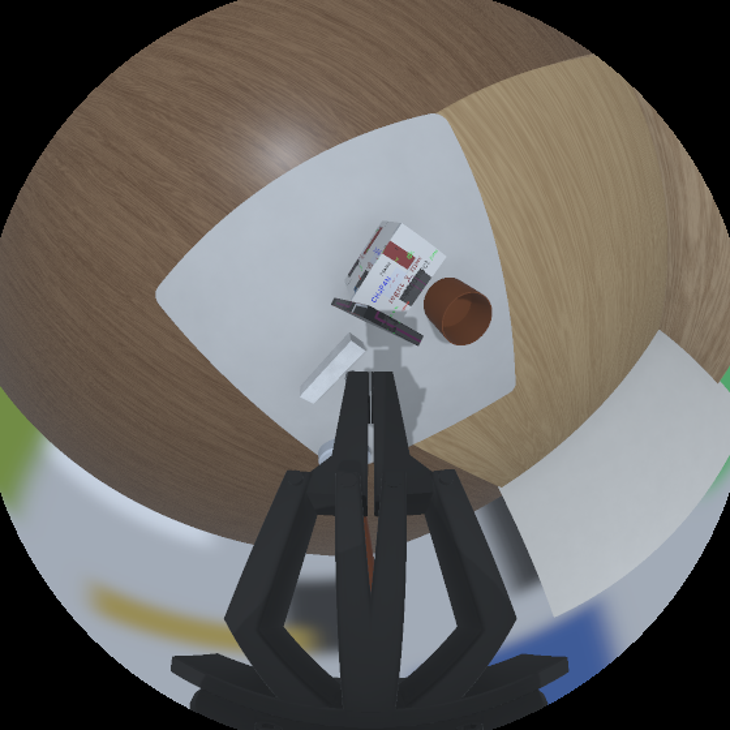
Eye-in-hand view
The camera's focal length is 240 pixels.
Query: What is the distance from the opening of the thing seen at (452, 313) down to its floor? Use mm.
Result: 42
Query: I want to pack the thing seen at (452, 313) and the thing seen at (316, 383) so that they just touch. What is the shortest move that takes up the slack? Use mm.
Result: 80
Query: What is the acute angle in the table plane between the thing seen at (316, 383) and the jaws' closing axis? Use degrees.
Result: 46
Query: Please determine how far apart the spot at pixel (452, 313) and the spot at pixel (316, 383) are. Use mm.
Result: 181
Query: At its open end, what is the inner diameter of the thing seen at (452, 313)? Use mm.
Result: 58
